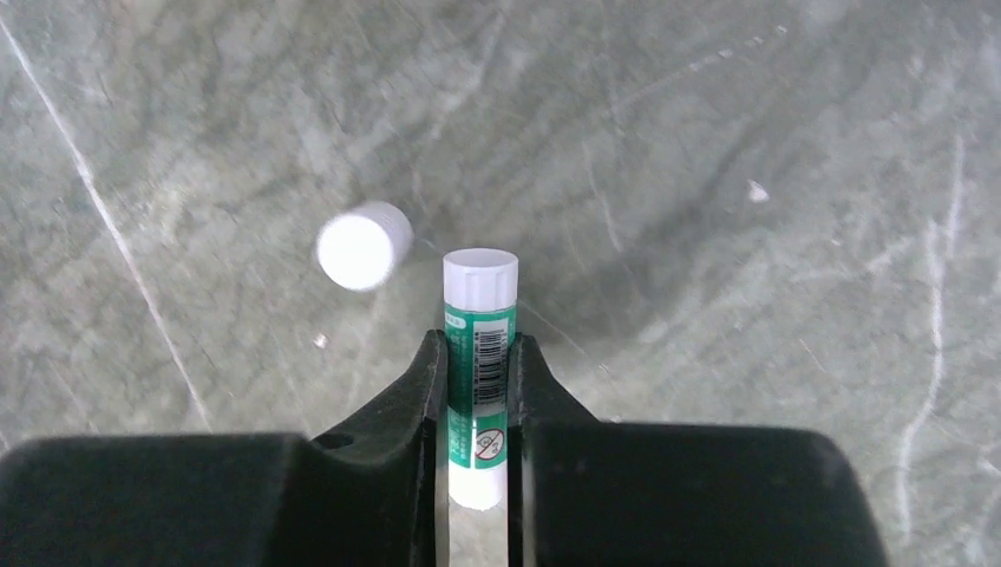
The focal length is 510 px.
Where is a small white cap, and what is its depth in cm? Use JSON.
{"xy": [364, 246], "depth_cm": 12.7}
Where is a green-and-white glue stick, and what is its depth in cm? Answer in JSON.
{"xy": [479, 378], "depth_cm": 13.7}
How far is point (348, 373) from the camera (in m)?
0.162
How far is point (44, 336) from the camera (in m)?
0.164
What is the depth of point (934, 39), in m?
0.126
